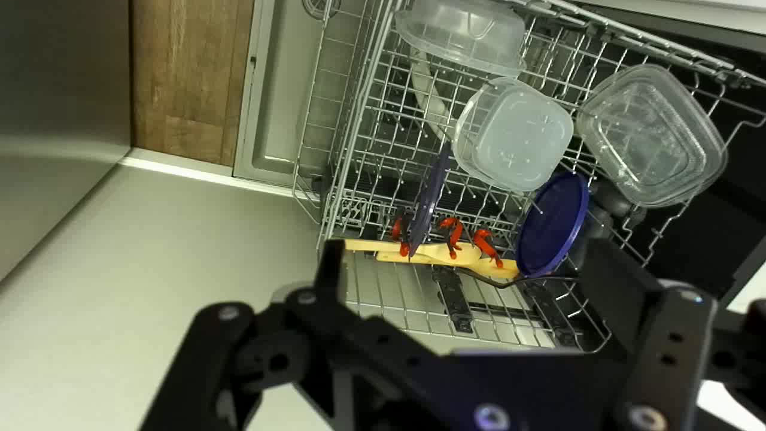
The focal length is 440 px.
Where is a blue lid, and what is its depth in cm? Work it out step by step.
Location: (549, 228)
Edge pixels: (525, 274), (577, 174)
Span in the image = sqrt((577 - 525)^2 + (274 - 174)^2) = 113 px
Physical span: about 17.9 cm
Depth = focal length * physical span / span in the image = 440 * 17.9 / 113 = 69.7 cm
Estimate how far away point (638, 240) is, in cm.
75.6
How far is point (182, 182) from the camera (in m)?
1.131
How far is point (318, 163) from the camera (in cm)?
111.2
